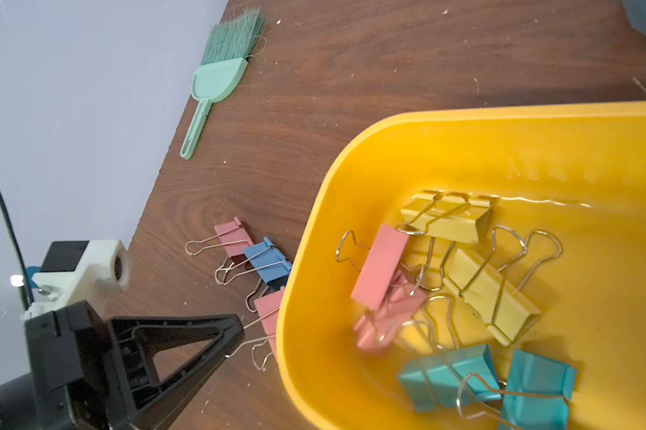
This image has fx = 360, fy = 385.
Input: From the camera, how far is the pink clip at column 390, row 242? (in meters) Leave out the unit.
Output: 0.240
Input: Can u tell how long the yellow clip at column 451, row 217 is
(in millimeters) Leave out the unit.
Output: 54
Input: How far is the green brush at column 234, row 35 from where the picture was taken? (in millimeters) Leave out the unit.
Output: 517
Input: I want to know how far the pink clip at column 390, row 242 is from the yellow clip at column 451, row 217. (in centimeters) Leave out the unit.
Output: 4.1
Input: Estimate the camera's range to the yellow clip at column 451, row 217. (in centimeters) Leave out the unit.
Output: 22.3
